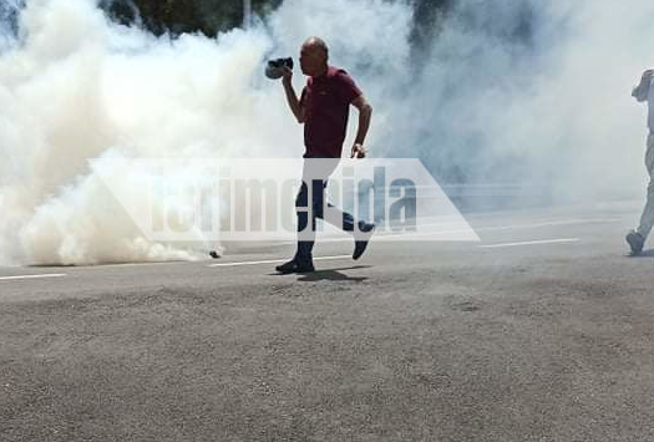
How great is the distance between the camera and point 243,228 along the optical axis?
8504mm

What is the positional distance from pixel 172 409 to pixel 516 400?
4.80ft

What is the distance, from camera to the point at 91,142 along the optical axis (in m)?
7.48

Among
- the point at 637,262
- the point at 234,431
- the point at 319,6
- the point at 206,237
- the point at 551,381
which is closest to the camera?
the point at 234,431

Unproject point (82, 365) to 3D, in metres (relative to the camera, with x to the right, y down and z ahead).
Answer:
(-1.11, 0.66, 3.39)

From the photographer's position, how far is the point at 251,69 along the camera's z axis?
893cm

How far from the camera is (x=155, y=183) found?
23.4 feet

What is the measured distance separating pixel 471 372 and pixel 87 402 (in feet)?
5.62

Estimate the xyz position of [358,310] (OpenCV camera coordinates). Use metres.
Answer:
(0.18, 0.51, 4.36)

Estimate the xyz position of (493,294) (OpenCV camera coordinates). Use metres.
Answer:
(1.03, 0.45, 4.77)

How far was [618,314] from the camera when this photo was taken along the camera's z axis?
4.43 meters

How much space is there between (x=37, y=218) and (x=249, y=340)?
3808 mm

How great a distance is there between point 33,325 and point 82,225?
2.93 meters

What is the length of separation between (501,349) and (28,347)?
2.31 m

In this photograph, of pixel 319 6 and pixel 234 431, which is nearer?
pixel 234 431

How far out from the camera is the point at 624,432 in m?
3.13

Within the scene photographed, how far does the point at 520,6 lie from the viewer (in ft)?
45.0

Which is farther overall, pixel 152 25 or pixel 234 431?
pixel 152 25

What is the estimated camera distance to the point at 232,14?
1363cm

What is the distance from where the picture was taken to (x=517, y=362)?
12.1 feet

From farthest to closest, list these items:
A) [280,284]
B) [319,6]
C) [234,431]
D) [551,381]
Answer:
1. [319,6]
2. [280,284]
3. [551,381]
4. [234,431]

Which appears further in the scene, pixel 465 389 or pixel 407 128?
pixel 407 128

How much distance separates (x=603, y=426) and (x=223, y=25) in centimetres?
1154
